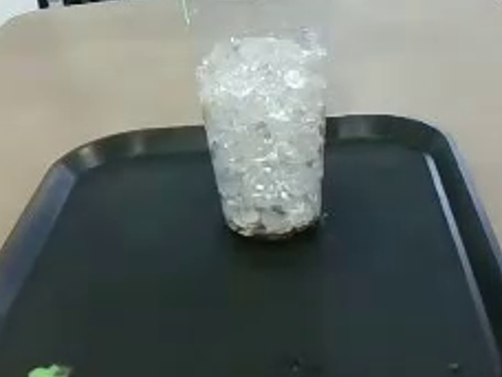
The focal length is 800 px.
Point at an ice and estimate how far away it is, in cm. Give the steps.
Pixel: (260, 84)
Edge pixels: (208, 134), (322, 134)
Span in pixels = 322 - 208 = 114 px
True span ≈ 5.7 cm
Depth = focal length * true span / span in pixels = 800 * 5.7 / 114 = 40.0 cm
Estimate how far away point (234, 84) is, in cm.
37.9
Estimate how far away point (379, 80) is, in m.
0.597
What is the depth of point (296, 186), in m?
0.402
